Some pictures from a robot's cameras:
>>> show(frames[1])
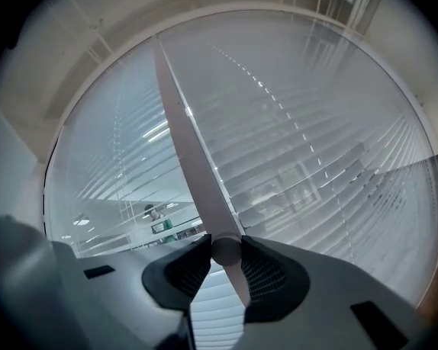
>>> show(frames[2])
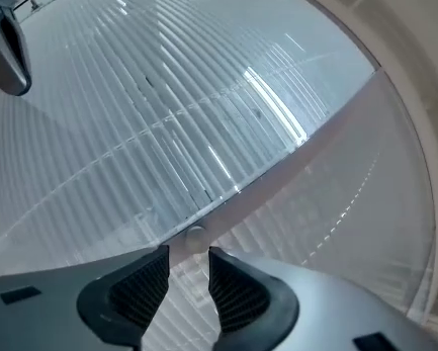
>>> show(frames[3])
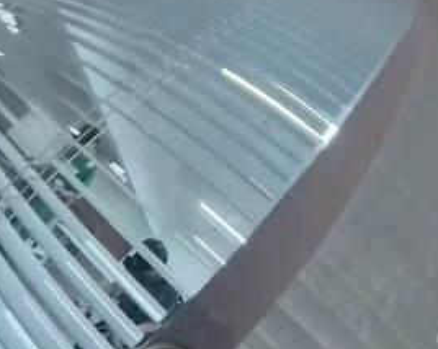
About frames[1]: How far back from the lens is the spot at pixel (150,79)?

approx. 23.8 cm

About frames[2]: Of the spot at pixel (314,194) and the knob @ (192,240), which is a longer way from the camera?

the spot at pixel (314,194)

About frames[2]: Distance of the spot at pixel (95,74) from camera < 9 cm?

no

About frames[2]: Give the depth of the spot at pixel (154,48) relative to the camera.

approx. 22.3 cm

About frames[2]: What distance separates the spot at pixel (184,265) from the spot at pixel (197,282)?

approx. 2.9 cm

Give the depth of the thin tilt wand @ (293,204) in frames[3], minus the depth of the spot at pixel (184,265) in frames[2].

-3.3 cm

